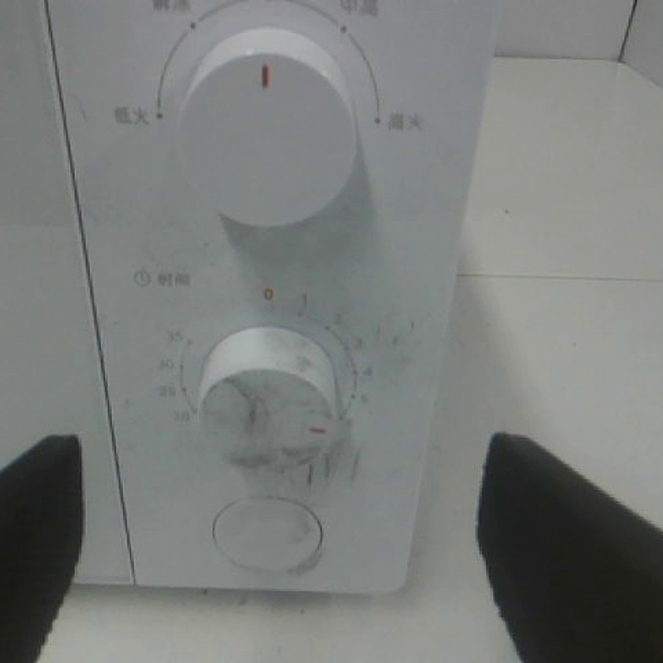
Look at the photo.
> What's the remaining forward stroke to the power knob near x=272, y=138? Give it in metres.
0.040
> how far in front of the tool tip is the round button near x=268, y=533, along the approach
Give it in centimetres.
8.2
